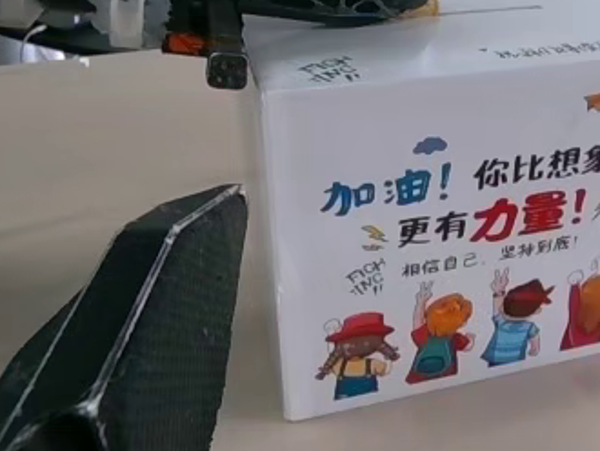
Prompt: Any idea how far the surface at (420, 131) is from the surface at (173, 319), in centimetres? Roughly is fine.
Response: Roughly 17 centimetres.

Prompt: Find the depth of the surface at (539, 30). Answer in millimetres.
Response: About 262 millimetres from the camera.

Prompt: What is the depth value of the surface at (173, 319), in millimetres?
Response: Around 77 millimetres.

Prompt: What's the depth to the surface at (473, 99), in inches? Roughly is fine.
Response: I'd say 9 inches.

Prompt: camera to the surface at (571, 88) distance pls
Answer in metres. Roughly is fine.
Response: The depth is 0.24 metres.

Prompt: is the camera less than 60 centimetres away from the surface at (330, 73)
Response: yes

